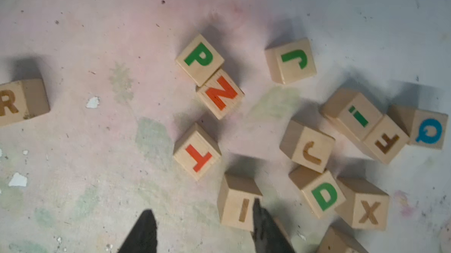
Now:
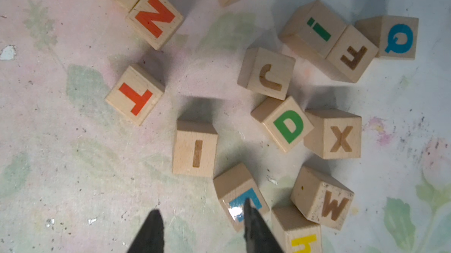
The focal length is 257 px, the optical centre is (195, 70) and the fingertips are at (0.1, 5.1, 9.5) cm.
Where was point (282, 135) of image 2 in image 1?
[318, 202]
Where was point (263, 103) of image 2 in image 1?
[300, 168]
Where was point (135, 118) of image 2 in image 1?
[196, 174]
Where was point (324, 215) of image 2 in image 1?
out of view
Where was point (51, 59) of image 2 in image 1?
[127, 111]
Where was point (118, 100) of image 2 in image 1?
[184, 158]
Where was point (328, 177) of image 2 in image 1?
[353, 241]
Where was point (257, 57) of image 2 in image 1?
[302, 134]
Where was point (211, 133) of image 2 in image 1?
[256, 193]
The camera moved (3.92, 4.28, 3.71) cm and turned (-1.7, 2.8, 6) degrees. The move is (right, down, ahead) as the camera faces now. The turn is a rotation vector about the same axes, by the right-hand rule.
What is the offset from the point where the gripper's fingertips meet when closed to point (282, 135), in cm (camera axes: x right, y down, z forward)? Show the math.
Match in image 1: (318, 202)
Lens distortion: small, but non-square pixels can throw off triangulation
Estimated depth ≈ 18.5 cm
Right of the camera ≈ 6.3 cm
Down from the camera ≈ 4.3 cm
From the fingertips = (right, down, depth) - fingertips = (6.3, 4.3, 18.5) - (0.1, 5.1, 9.5) = (6.2, -0.8, 9.0) cm
Between the fingers? no
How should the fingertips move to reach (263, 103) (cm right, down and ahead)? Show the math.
Match in image 1: (300, 168)
Lens distortion: small, but non-square pixels can throw off triangulation
Estimated depth ≈ 20.6 cm
Right of the camera ≈ 5.4 cm
Down from the camera ≈ 2.5 cm
From the fingertips = (right, down, depth) - fingertips = (5.4, 2.5, 20.6) - (0.1, 5.1, 9.5) = (5.3, -2.6, 11.1) cm
Between the fingers? no
